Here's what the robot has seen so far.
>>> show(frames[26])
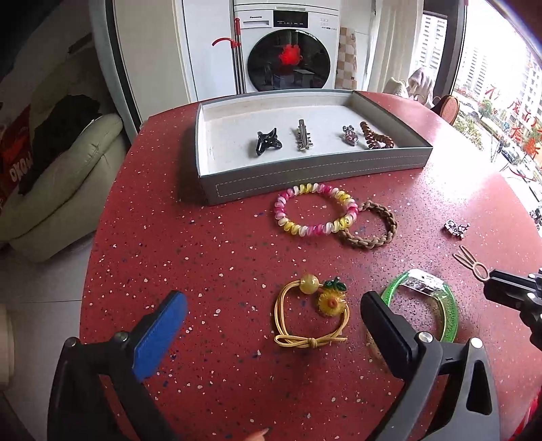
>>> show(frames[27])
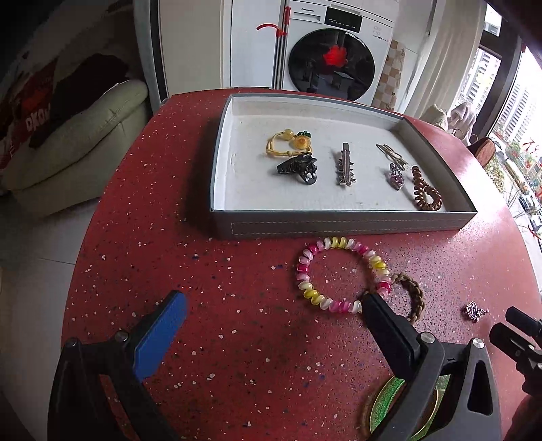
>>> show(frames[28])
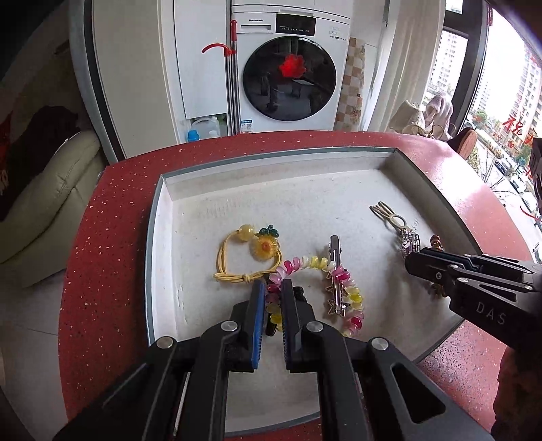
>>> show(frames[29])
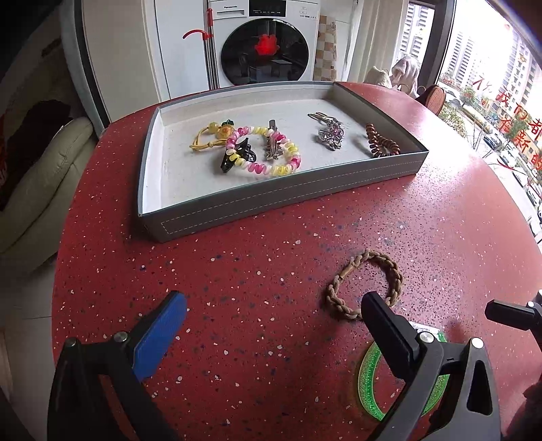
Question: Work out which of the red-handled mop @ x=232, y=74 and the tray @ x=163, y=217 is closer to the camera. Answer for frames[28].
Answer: tray

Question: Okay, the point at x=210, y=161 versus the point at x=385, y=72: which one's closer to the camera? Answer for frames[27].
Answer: point at x=210, y=161

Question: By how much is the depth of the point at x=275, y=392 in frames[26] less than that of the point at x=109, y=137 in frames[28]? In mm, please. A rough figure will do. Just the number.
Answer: 495

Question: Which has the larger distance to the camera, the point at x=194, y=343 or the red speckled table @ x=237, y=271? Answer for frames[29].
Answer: red speckled table @ x=237, y=271

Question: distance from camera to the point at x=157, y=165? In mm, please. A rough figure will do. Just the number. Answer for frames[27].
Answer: 205

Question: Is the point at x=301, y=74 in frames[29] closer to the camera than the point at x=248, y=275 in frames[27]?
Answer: nope

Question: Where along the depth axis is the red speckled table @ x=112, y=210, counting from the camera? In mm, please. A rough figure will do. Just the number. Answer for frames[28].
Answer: 198

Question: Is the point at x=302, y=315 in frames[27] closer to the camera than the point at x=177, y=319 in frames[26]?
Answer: nope

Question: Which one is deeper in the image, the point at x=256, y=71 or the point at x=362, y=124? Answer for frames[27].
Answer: point at x=256, y=71

